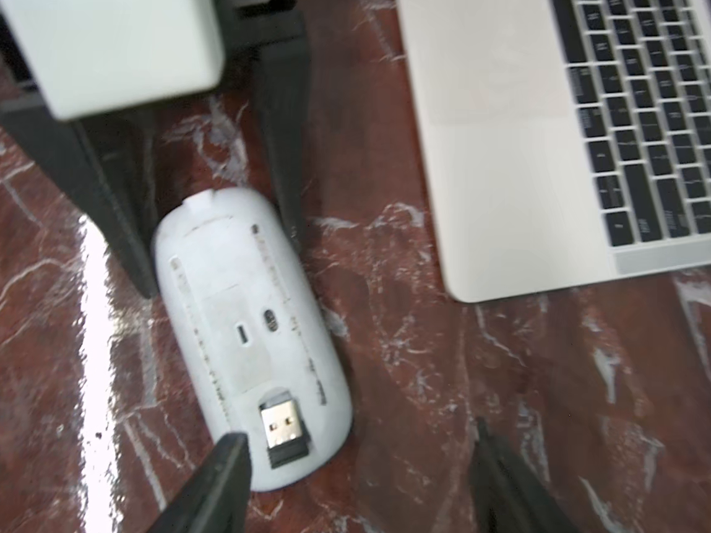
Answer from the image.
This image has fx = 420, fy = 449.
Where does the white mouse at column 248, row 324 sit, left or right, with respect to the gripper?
Left
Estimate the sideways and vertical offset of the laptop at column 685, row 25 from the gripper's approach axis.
20.4 cm to the right, 7.1 cm up
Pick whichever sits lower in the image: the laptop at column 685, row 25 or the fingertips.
The fingertips
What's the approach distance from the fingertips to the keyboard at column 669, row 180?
Roughly 15.9 cm
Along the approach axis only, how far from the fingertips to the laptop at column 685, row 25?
Roughly 22.5 cm
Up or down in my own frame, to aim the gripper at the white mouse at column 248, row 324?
Down
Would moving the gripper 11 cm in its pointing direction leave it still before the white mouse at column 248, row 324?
No
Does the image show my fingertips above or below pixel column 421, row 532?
Above
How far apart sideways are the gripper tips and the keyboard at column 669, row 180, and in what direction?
17.3 cm to the right
